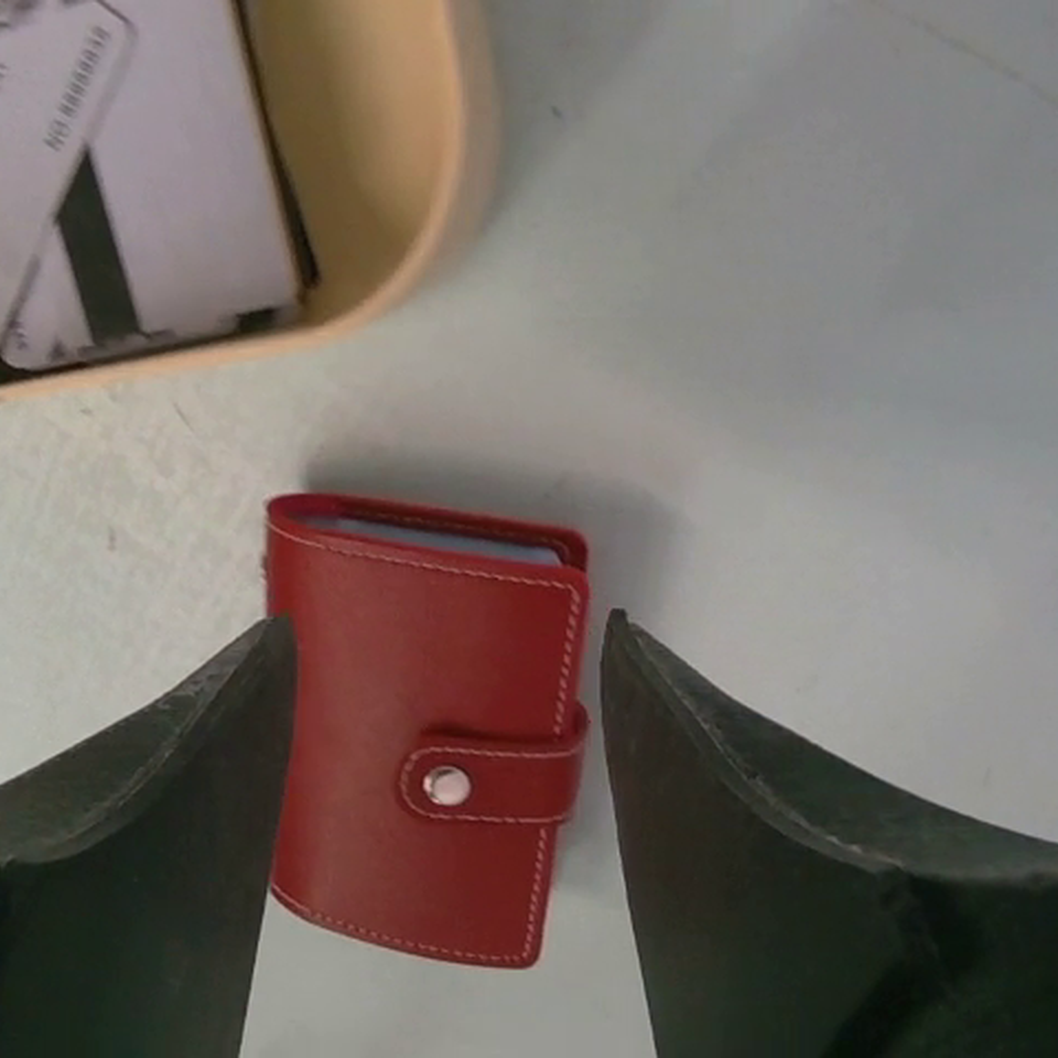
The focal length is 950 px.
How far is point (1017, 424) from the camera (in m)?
0.183
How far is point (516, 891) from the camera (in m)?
0.218
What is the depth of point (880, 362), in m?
0.186
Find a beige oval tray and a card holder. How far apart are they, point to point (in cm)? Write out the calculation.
Beige oval tray: at (373, 65), depth: about 18.4 cm
Card holder: at (437, 627), depth: about 20.1 cm
Offset across the image: about 11.2 cm
Depth offset = 20.1 - 18.4 = 1.7 cm
Distance = sqrt(offset across the image^2 + depth offset^2) = sqrt(11.2^2 + 1.7^2) = 11.3 cm
